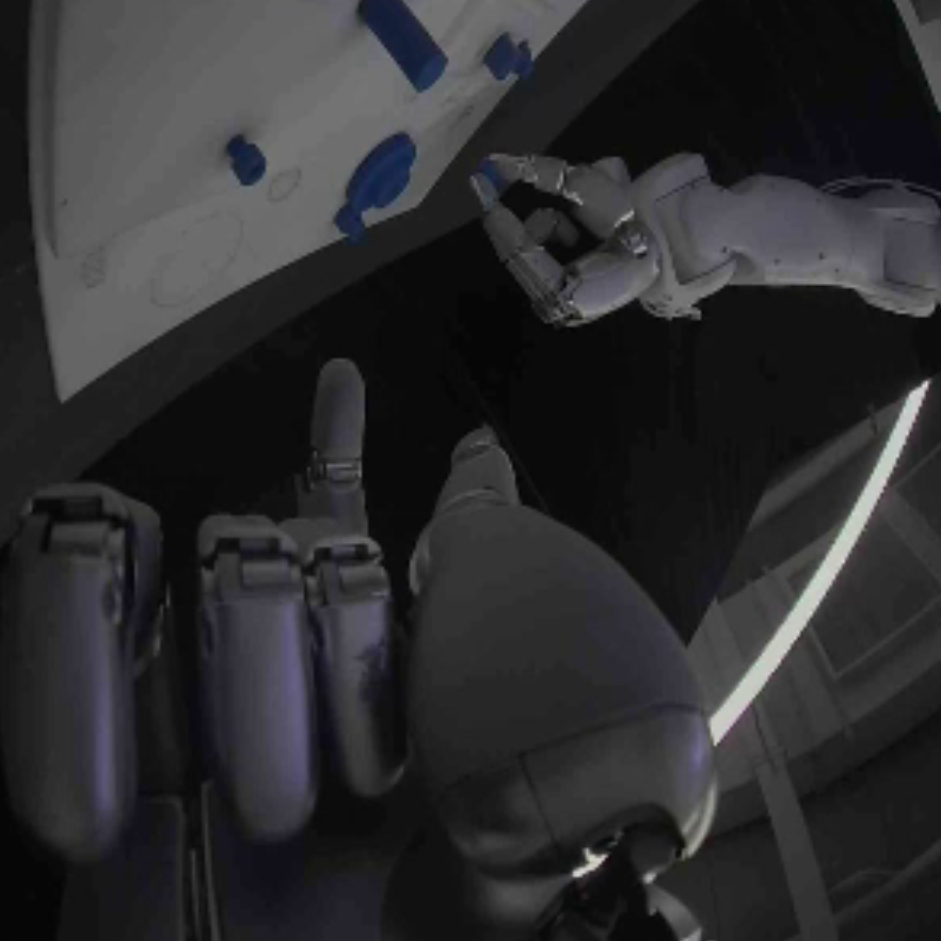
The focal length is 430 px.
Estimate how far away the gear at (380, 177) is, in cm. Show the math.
Actual size ≈ 7.4 cm
Opposite edges: (337, 220), (414, 144)
Apparent size = sqrt((414 - 337)^2 + (220 - 144)^2) = 108 px
Distance = focal length * actual size / apparent size = 430 * 7.4 / 108 = 29.5 cm
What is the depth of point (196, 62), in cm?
9.7
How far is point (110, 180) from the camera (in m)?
0.104
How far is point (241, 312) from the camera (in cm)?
31.9
